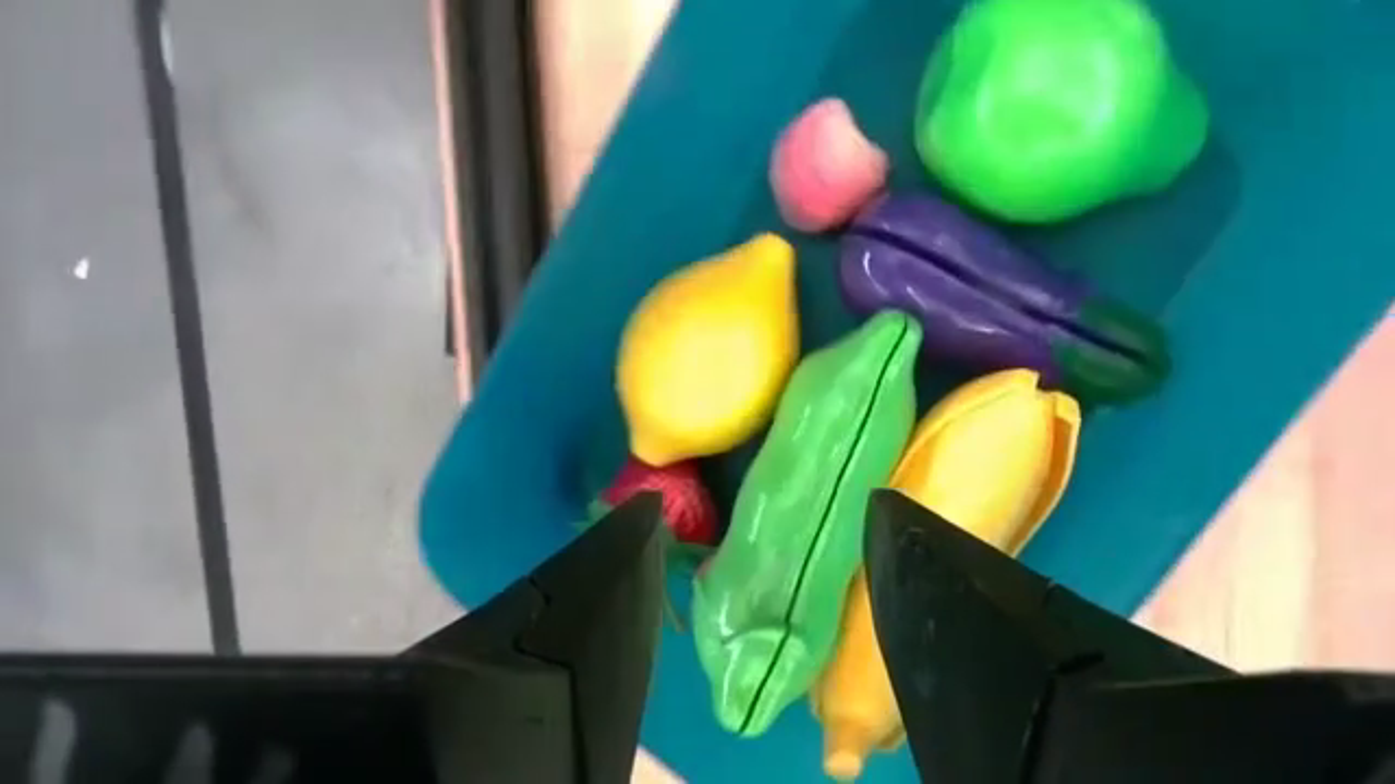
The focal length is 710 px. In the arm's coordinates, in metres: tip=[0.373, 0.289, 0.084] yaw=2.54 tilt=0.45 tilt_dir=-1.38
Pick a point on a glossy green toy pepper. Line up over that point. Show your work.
Glossy green toy pepper: pixel (777, 576)
Where the gripper would land: (814, 485)
Error right in the picture ≈ -0.006 m
Error up in the picture ≈ -0.018 m
Picture right, in the arm's axes = (cos(yaw), sin(yaw)) = (cos(2.54), sin(2.54)) = (-0.824, 0.566)
Picture up, in the arm's axes = (-sin(yaw), cos(yaw)) = (-0.566, -0.824)
Move = error right × picture right + error up × picture up = -0.006 × (-0.824, 0.566) + (-0.018) × (-0.566, -0.824) = (0.015, 0.011) m
Goal = tip + move = (0.373, 0.289) + (0.015, 0.011) = (0.388, 0.300) m
Length of the move = √(0.015² + 0.011²) = 0.019 m
Lined up before the move (within 0.02 m)? 0.019 < 0.02, so yes
